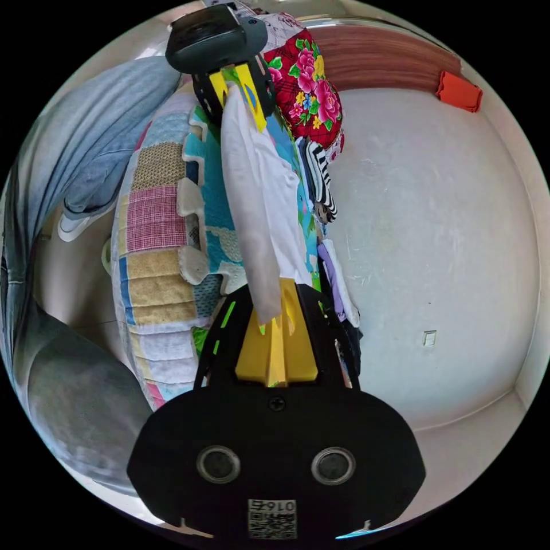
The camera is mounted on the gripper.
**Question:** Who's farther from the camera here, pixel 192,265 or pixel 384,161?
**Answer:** pixel 384,161

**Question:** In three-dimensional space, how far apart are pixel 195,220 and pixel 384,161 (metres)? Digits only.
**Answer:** 1.502

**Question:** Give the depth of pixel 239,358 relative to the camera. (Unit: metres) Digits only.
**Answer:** 0.064

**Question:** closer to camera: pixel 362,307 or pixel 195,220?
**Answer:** pixel 195,220

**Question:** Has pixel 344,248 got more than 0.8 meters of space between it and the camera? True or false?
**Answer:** true

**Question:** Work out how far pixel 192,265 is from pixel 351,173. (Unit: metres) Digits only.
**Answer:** 1.401

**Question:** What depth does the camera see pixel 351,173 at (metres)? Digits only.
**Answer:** 1.056

